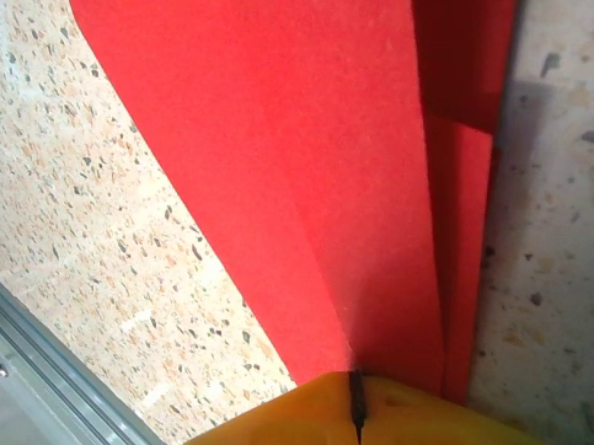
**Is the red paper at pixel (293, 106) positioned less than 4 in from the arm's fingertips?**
Yes.

